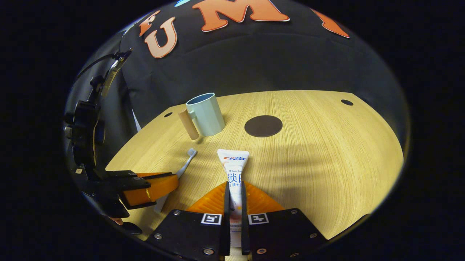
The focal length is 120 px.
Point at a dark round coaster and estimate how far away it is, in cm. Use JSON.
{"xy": [263, 125], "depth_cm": 26.7}
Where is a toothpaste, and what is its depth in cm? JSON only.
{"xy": [234, 170], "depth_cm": 14.6}
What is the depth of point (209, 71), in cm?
46.0
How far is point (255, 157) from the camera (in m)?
0.198
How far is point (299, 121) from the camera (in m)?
0.245
